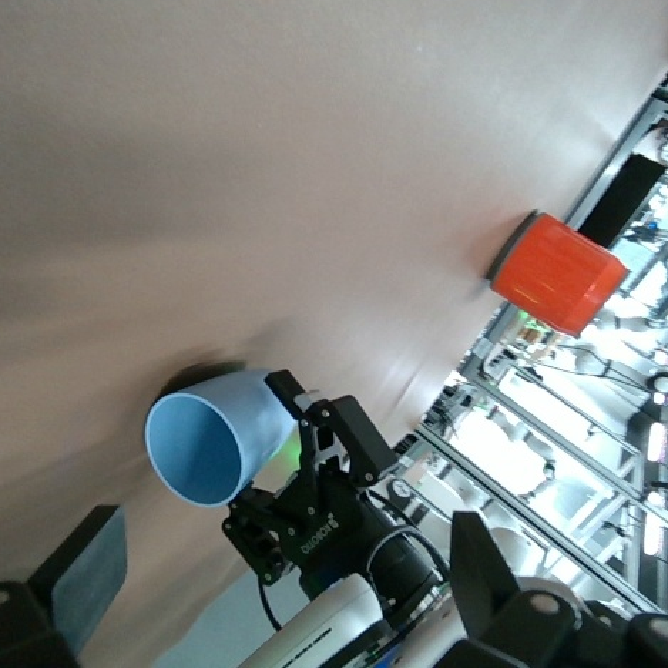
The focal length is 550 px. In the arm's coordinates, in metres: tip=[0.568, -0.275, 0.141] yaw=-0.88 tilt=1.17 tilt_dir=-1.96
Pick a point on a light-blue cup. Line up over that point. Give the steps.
Light-blue cup: pixel (191, 443)
Going straight down, the gripper lands at: (10, 277)
Error right in the image ~ 0.021 m
Error up in the image ~ -0.219 m
Image right, in the arm's axes = (cos(yaw), sin(yaw)) = (cos(-0.88), sin(-0.88)) = (0.637, -0.771)
Image up, in the arm's axes = (-sin(yaw), cos(yaw)) = (0.771, 0.637)
Move = error right * image right + error up * image up = 0.021 * (0.637, -0.771) + (-0.219) * (0.771, 0.637) = (-0.155, -0.156) m
Target = tip + move = (0.568, -0.275) + (-0.155, -0.156) = (0.413, -0.431) m
Distance to move = sqrt((-0.155)**2 + (-0.156)**2) = 0.220 m
Lined up before the move (within 0.02 m)? 0.220 >= 0.02, so no
